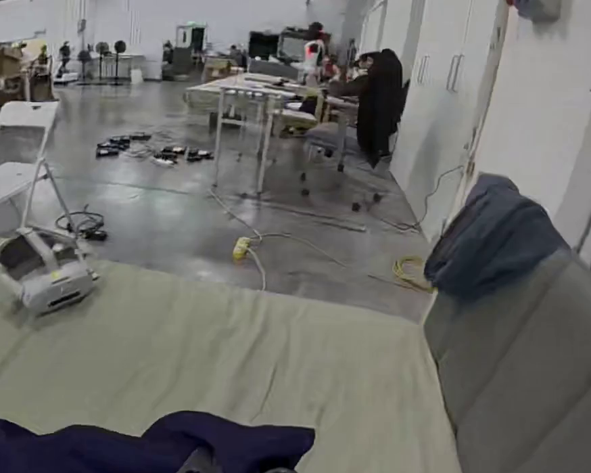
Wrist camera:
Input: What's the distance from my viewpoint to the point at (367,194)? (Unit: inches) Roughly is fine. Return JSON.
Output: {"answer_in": 127}
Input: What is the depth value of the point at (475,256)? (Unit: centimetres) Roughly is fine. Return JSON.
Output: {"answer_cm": 59}
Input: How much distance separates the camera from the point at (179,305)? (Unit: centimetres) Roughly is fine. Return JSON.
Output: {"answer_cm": 78}
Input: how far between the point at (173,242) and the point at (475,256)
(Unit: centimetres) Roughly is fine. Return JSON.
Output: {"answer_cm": 167}
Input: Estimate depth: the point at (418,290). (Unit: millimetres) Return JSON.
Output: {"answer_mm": 1981}
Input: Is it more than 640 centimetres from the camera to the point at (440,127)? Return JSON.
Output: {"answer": false}
